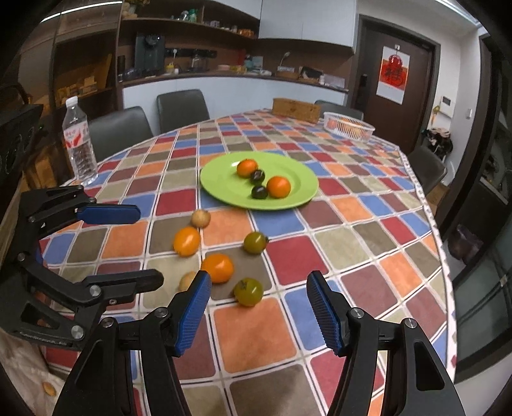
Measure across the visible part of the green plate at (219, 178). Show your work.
Actual span: about 21.5 cm
Opposite edges: (200, 177), (318, 184)
Span in pixels = sqrt((318 - 200)^2 + (184 - 177)^2) = 118 px
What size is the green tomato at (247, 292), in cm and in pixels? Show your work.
Actual span: about 2.8 cm
Opposite edges: (238, 302), (259, 281)
Span in pixels = sqrt((259 - 238)^2 + (302 - 281)^2) = 30 px
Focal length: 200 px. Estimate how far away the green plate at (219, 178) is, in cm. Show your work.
Depth = focal length * actual span / span in pixels = 200 * 21.5 / 118 = 36.4 cm
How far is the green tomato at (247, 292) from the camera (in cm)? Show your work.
Depth = focal length * actual span / span in pixels = 200 * 2.8 / 30 = 18.7 cm
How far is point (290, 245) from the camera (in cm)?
25.6
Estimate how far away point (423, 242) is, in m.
0.280
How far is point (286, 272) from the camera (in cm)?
22.3
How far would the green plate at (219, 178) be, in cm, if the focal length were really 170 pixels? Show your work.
Depth = focal length * actual span / span in pixels = 170 * 21.5 / 118 = 31.0 cm
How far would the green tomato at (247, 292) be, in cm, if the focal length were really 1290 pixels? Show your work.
Depth = focal length * actual span / span in pixels = 1290 * 2.8 / 30 = 120.4 cm
